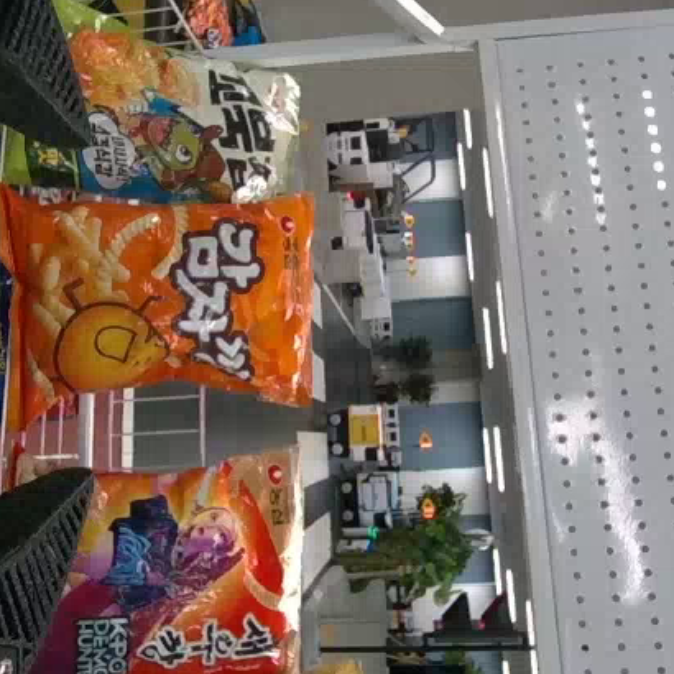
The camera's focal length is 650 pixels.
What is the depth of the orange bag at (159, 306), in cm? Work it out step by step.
True size ≈ 21.3 cm
Edge pixels: (12, 306), (311, 306)
Size in pixels = 311 − 12 = 299 px
Distance from the camera = focal length × true size ÷ size in pixels = 650 × 21.3 ÷ 299 = 46.3 cm
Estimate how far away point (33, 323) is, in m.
0.424
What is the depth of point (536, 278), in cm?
49.9
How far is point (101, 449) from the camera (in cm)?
54.3
